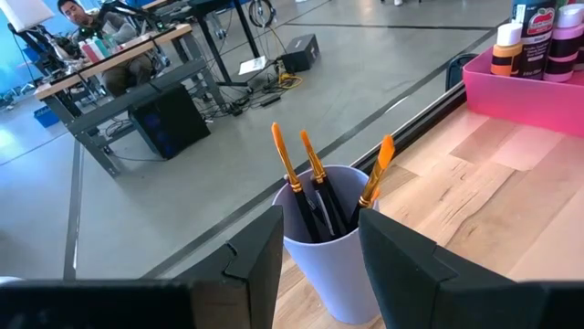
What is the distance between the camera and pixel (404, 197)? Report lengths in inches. 14.0 in
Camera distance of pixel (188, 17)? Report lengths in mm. 2717 mm
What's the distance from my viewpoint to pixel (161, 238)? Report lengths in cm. 175.5 cm
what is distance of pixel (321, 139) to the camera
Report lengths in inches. 80.3 in
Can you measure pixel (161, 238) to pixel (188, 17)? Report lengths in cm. 205.2 cm
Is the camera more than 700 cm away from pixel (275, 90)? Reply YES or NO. NO
